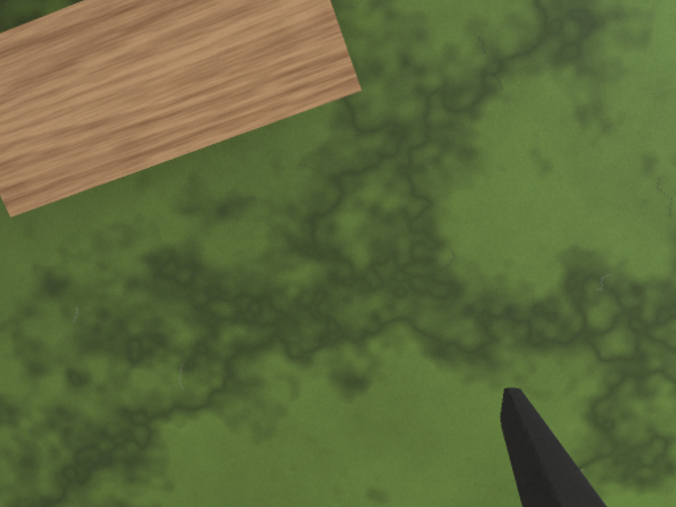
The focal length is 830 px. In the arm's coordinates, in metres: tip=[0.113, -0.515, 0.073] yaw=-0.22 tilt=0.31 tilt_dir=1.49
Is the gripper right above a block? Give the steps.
Block: pixel (153, 69)
Going straight down, the gripper lands at: (254, 184)
Offset right in the picture ~ -0.023 m
Offset up in the picture ~ 0.043 m
Picture right, in the arm's axes = (cos(yaw), sin(yaw)) = (cos(-0.22), sin(-0.22)) = (0.976, -0.218)
Picture up, in the arm's axes = (-sin(yaw), cos(yaw)) = (0.218, 0.976)
Move = offset right * picture right + offset up * picture up = -0.023 * (0.976, -0.218) + 0.043 * (0.218, 0.976) = (-0.013, 0.047) m
New position = tip + move = (0.113, -0.515) + (-0.013, 0.047) = (0.100, -0.468) m
Length of the move = sqrt((-0.013)**2 + 0.047**2) = 0.049 m
Lined up (within 0.02 m)? 0.049 >= 0.02, so no
